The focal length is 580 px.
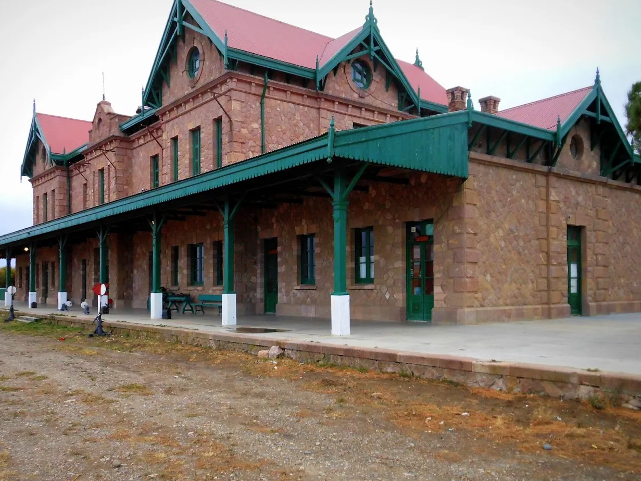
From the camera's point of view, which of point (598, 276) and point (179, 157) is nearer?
point (598, 276)

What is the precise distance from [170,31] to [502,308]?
1512cm

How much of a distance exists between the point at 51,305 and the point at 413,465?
28648mm

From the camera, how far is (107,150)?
987 inches

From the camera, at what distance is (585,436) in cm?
508

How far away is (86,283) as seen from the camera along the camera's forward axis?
29197 mm

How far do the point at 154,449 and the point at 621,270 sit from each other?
56.1ft

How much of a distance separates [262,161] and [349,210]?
13.7 ft

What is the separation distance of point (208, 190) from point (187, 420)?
9.37m

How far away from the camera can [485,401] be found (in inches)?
255

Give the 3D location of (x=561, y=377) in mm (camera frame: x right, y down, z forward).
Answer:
(2613, 1481, 6303)

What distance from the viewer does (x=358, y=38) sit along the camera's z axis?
65.2 ft

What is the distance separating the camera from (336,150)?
10.2 meters

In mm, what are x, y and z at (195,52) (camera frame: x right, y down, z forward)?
(-4389, -6546, 20247)

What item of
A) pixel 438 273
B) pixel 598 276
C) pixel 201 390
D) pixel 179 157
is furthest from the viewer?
pixel 179 157

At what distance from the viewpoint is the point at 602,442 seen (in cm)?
491

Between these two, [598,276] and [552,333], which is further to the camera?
[598,276]

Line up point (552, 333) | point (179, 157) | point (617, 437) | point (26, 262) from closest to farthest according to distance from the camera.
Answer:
point (617, 437) < point (552, 333) < point (179, 157) < point (26, 262)

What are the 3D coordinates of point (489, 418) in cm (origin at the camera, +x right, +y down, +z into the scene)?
(167, 176, 573)

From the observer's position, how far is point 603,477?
4.11 m

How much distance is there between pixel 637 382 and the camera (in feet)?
18.9

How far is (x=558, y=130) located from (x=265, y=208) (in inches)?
348

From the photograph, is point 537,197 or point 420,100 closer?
point 537,197
